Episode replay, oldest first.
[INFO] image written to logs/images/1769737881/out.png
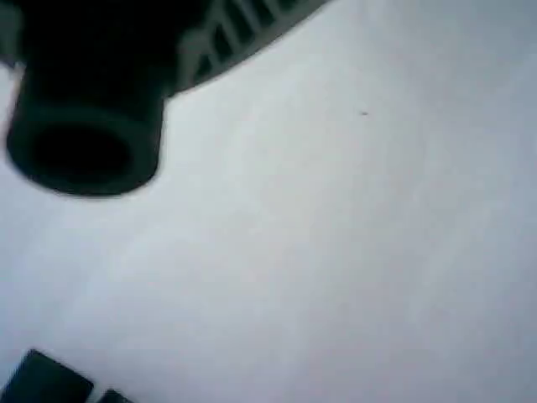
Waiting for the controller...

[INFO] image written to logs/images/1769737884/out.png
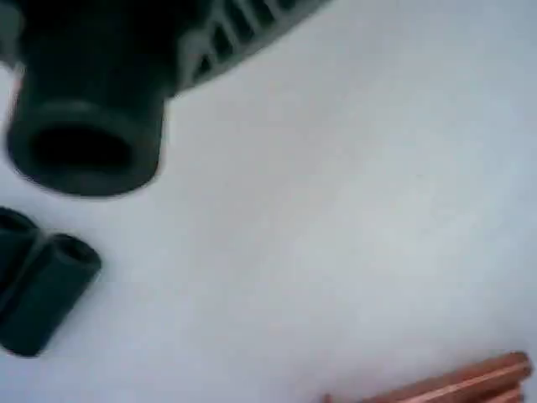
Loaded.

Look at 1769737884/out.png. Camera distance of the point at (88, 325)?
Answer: Its depth is about 8.8in.
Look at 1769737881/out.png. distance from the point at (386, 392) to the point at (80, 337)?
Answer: It's about 8.2in.
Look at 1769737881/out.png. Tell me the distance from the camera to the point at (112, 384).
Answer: 9.9in, roughly.
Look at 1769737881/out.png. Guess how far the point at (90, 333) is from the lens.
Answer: Roughly 9.7in.
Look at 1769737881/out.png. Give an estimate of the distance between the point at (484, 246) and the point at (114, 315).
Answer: roughly 9.6in
